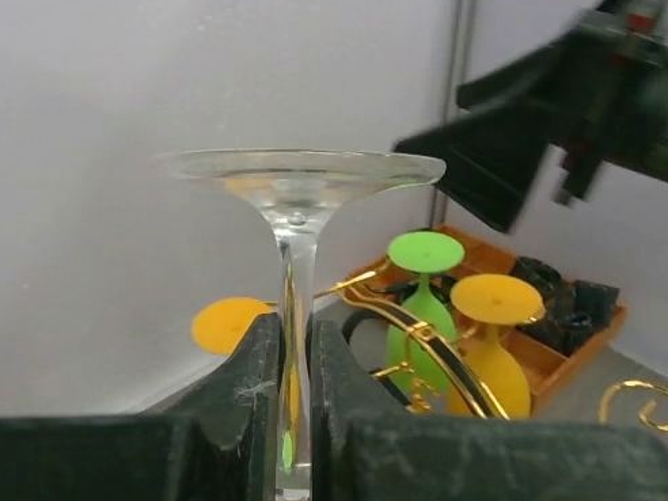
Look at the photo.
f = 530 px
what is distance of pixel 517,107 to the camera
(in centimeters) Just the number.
24.6

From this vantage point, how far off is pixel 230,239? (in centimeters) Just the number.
72.5

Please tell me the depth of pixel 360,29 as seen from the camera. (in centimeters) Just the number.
73.7

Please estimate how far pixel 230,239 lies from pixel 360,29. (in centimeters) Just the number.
33.7

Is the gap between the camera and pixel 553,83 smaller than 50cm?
yes

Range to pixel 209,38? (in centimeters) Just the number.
59.0

